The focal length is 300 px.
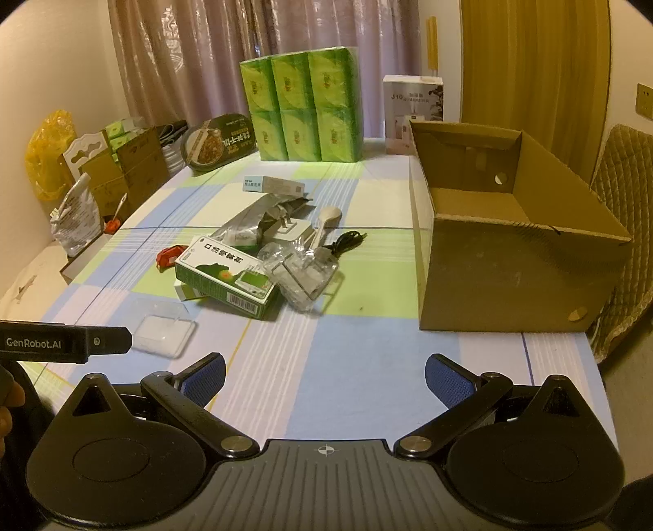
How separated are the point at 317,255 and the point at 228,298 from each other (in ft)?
0.366

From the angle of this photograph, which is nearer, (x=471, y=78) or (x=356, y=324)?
(x=356, y=324)

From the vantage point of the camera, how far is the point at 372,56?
1.199 metres

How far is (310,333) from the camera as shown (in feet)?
1.014

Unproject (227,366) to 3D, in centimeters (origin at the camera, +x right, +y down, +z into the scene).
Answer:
(-9.7, 8.3, 28.7)

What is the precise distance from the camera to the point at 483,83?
591mm

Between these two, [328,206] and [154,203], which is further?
[154,203]

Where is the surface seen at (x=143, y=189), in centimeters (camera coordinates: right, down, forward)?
(-84.8, -43.9, 119.8)

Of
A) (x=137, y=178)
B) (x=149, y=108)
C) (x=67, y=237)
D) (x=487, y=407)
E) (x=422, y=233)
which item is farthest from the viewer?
(x=149, y=108)

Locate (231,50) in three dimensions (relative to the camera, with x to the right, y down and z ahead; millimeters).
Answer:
(-497, -1225, 1211)

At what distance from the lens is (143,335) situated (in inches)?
12.73

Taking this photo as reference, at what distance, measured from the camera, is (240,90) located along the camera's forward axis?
1370 millimetres

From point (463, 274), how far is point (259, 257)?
22.6cm

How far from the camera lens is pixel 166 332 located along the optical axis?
1.061 feet

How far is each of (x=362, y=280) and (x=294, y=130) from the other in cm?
44.0

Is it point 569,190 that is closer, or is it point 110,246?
point 569,190

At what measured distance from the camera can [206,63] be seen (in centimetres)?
127.3

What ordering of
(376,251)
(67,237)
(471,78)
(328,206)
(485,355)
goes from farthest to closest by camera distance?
(67,237) > (471,78) > (328,206) > (376,251) > (485,355)

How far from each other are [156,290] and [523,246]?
0.439 m

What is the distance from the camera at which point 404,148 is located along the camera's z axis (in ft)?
2.104

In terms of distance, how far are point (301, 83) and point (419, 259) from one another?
469mm

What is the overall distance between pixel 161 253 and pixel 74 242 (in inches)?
37.75

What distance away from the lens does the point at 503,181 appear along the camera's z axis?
474 mm
